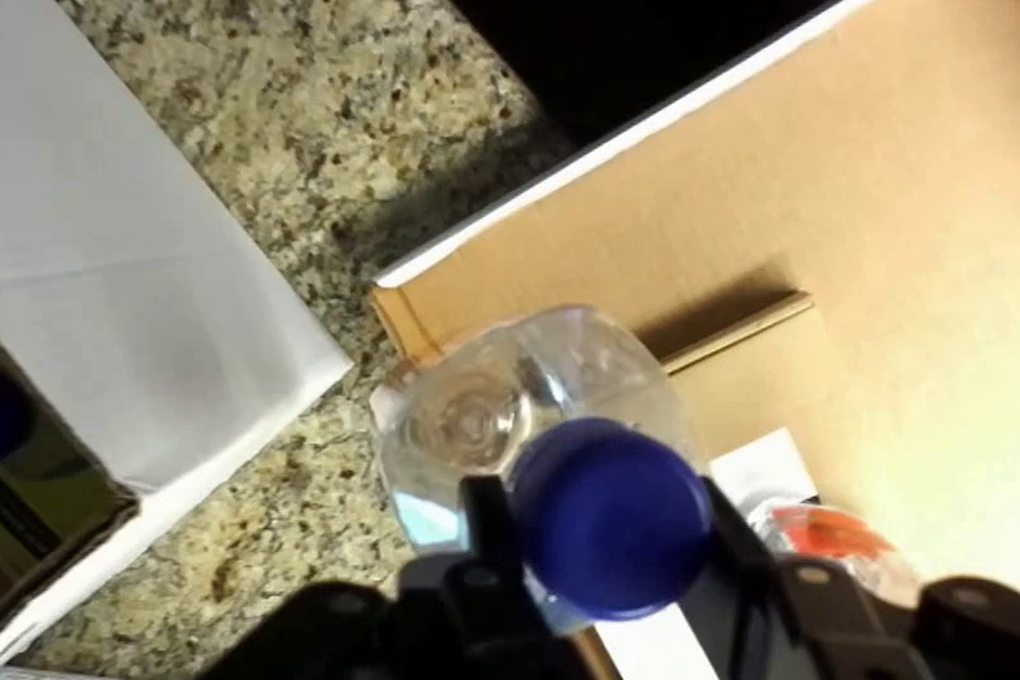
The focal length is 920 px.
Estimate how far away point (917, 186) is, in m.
0.424
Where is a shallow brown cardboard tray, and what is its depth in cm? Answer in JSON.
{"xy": [922, 171], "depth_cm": 42.2}
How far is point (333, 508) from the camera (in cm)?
52.0
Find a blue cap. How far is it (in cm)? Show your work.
Location: (610, 497)
Edge pixels: (512, 473), (702, 568)
Size in the image = √((702 - 512)² + (568 - 473)²) = 212 px
Actual size ≈ 3.4 cm
Depth = focal length × actual size / size in the image = 920 × 3.4 / 212 = 14.8 cm
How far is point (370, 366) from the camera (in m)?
0.493
